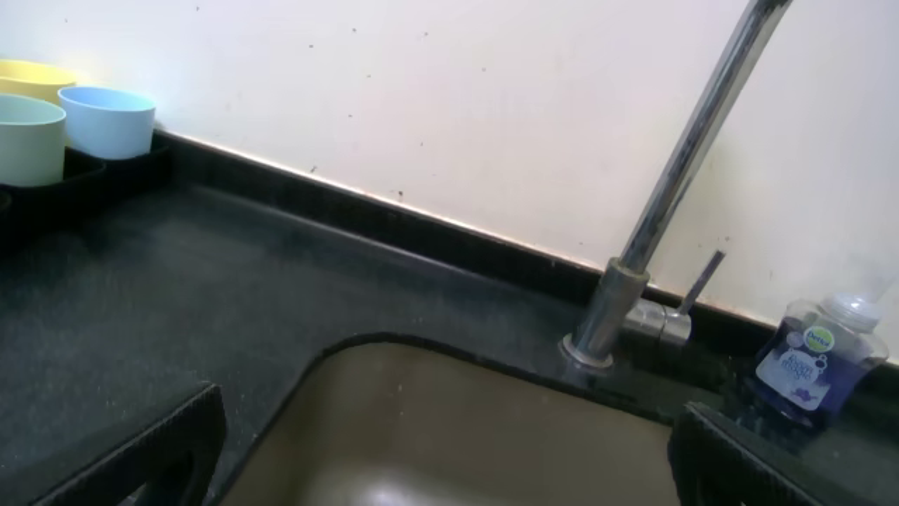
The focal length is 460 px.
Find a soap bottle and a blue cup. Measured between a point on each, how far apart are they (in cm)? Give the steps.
Soap bottle: at (825, 349), depth ≈ 44.5 cm
Blue cup: at (107, 113), depth ≈ 42.7 cm
Difference in the image plane ≈ 72.2 cm
Depth difference = 44.5 − 42.7 = 1.8 cm
Total distance = √(difference in the image plane² + depth difference²) = √(72.2² + 1.8²) = 72.2 cm
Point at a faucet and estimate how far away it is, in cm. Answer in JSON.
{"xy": [620, 311], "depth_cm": 41.2}
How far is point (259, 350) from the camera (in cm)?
33.3
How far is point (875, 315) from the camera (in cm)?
43.3
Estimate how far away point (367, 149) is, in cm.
50.1
